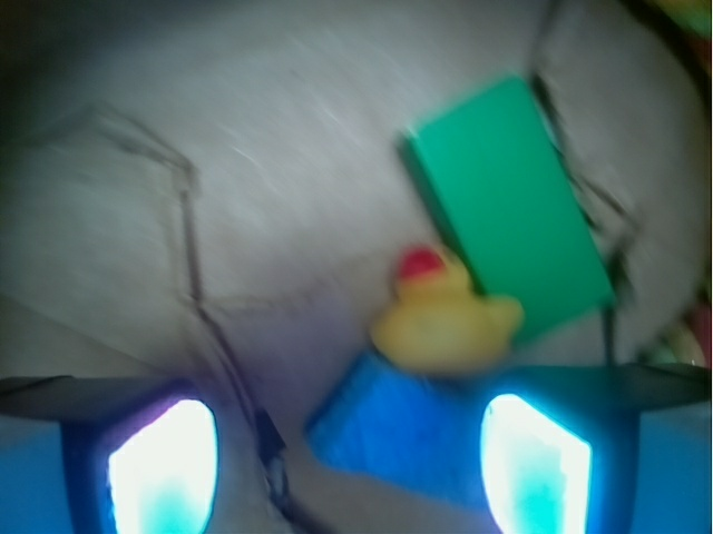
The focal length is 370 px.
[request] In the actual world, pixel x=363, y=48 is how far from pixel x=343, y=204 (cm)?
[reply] 3.9 cm
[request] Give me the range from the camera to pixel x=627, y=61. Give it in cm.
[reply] 8.9 cm
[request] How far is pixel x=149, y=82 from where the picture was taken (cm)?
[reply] 8.7 cm
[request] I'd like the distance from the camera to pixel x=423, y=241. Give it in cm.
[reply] 9.5 cm
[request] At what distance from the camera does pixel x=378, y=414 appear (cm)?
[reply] 8.2 cm
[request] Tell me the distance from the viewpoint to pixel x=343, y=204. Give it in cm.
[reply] 9.3 cm
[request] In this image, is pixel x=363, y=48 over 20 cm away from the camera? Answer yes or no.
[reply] no
